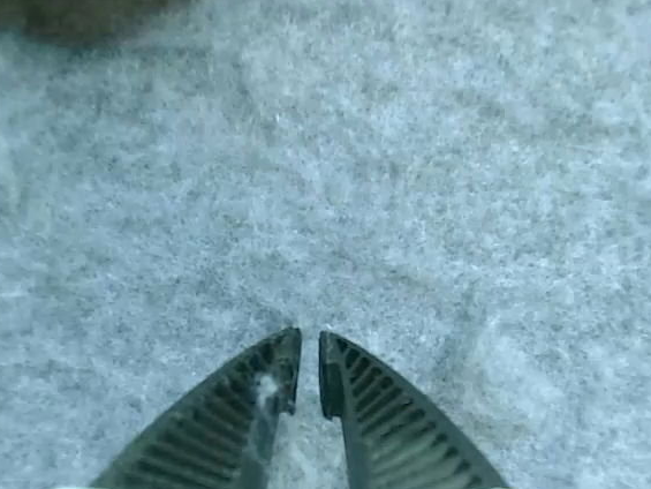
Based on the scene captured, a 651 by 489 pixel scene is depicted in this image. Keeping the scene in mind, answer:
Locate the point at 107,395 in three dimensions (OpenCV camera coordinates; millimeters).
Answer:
(-54, 37, 132)

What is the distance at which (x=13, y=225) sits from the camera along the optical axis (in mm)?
138

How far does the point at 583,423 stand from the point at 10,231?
6.10 inches

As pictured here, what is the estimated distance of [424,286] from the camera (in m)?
0.136

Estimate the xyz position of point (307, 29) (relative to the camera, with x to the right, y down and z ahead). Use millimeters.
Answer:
(-5, -60, 146)

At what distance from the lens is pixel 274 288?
5.34 inches

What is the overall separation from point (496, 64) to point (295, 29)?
5.7 cm

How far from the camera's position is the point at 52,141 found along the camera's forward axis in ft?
0.463

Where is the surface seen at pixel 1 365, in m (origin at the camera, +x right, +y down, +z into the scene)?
(-0.080, 0.030, 0.133)

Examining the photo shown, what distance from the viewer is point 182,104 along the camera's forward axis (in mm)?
143

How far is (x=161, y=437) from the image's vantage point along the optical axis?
8.9 cm

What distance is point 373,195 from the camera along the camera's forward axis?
13.9 cm

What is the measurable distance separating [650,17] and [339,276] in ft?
0.385

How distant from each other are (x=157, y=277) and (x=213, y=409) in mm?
51

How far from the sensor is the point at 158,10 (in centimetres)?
14.7

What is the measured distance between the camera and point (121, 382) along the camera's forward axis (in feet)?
0.434

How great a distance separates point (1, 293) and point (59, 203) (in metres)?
0.027

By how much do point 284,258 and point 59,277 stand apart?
0.187 feet
